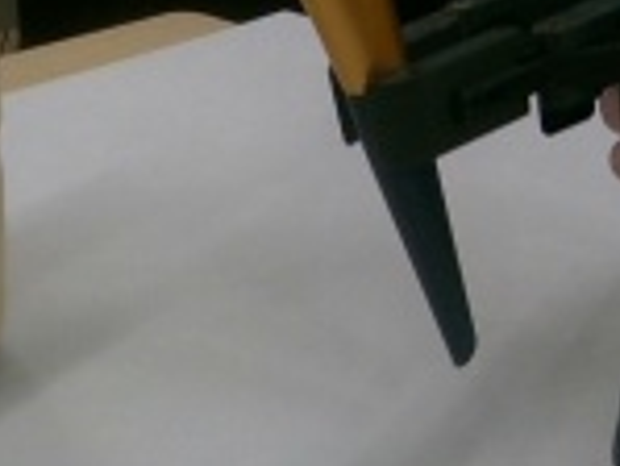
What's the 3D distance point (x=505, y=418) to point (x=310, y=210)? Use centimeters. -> 14.6 cm.
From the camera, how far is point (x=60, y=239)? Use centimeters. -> 37.5 cm.
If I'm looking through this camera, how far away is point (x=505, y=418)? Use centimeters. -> 32.1 cm.
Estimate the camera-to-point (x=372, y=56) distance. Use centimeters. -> 22.3 cm.
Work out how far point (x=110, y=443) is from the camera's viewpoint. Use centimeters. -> 27.5 cm.
